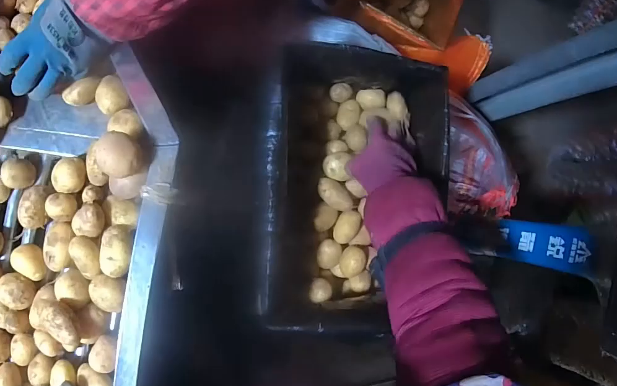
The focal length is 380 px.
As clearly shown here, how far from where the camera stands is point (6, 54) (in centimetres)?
28.3

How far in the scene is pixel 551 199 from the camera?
4.142 ft

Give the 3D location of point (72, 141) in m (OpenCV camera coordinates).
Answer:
(-0.266, -0.070, 0.377)

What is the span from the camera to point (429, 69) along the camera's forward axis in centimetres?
53.4

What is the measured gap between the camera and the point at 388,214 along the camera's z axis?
44.9 cm

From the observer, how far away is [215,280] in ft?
2.686

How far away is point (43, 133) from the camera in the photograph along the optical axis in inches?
14.53

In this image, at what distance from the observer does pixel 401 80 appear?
61.2cm

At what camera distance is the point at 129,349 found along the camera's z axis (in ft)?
1.040

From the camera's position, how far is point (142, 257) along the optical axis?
1.111ft

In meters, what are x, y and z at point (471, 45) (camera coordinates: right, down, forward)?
(0.363, -0.333, 0.745)
